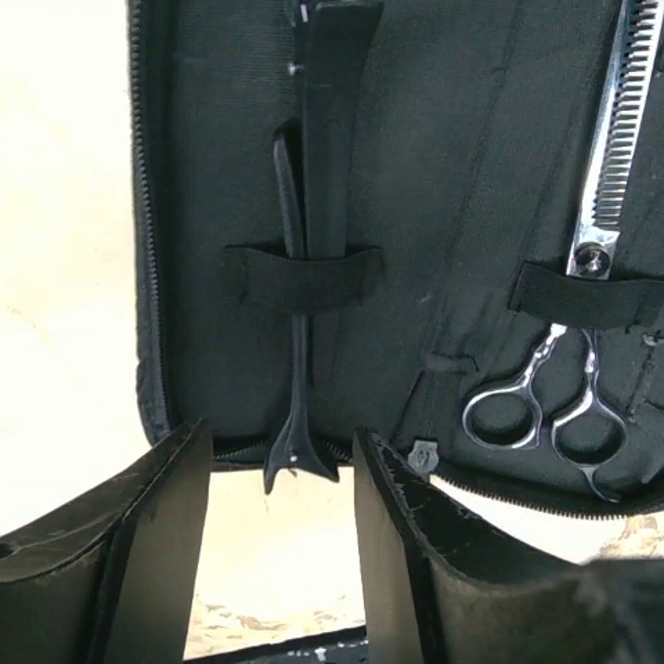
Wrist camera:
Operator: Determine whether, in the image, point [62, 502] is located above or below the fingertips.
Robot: Point [62, 502] appears below the fingertips in the image.
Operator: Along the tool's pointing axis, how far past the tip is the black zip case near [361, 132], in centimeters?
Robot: Approx. 6 centimeters.
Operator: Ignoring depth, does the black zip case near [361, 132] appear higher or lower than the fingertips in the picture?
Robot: In the picture, the black zip case near [361, 132] appears higher than the fingertips.
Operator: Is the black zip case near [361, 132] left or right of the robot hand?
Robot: Hmm, right.
